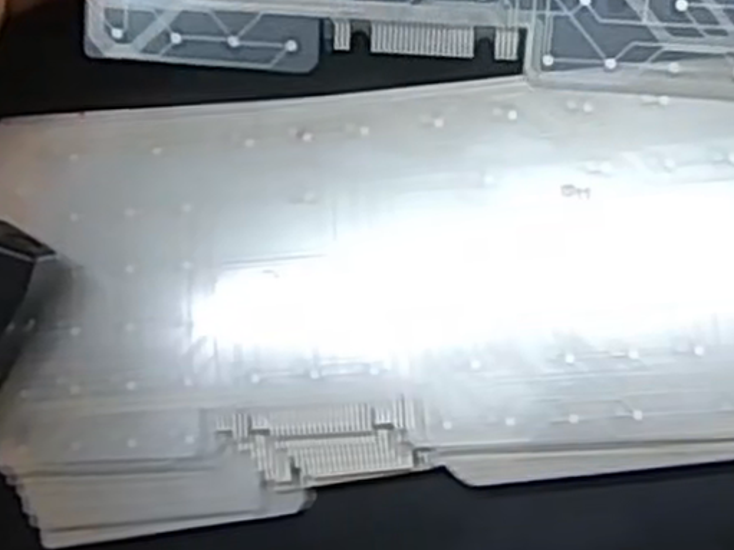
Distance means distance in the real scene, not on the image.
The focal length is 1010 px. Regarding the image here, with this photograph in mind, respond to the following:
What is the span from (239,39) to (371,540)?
0.165 metres

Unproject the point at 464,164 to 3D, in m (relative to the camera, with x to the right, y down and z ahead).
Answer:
(0.031, -0.033, 0.313)

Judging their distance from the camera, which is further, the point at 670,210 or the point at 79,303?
the point at 79,303

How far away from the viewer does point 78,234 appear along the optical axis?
0.334 m

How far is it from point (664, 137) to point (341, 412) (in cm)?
12.8

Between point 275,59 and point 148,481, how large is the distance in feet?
0.457

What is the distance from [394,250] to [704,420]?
0.106 meters

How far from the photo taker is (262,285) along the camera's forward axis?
0.321 m

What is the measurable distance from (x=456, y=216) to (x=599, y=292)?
5.0cm

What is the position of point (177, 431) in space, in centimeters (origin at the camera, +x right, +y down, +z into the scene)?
(-5.9, 4.9, 31.6)

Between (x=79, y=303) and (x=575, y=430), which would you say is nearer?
(x=575, y=430)

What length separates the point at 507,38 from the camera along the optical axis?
0.313 metres

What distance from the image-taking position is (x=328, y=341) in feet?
1.028

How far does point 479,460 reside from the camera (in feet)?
0.977

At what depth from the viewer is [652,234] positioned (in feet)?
0.976

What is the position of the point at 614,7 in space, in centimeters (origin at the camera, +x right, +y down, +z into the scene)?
(7.4, -7.9, 30.5)

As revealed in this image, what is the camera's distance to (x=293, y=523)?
32.0 centimetres

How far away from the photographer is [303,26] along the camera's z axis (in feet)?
1.074

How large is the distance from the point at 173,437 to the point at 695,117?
18.7cm

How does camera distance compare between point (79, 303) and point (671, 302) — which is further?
point (79, 303)

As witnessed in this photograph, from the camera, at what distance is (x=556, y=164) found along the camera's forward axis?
30.6 centimetres
